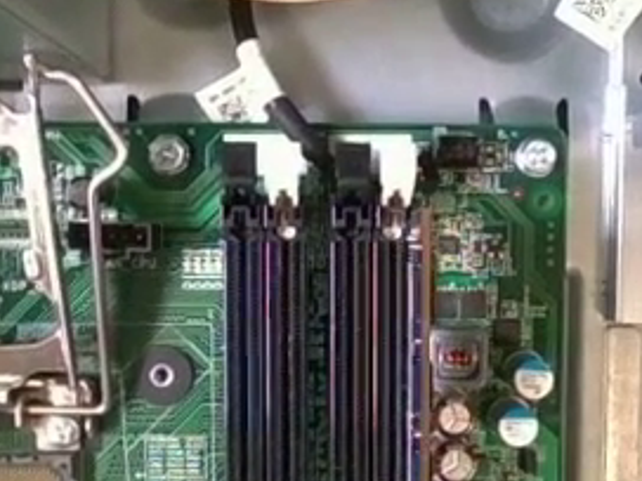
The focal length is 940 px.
depth at the spot at (x=178, y=3)	19.4 cm
estimated depth of the spot at (x=100, y=468)	18.6 cm
3D distance between the spot at (x=378, y=418) and the spot at (x=178, y=3)	9.3 cm
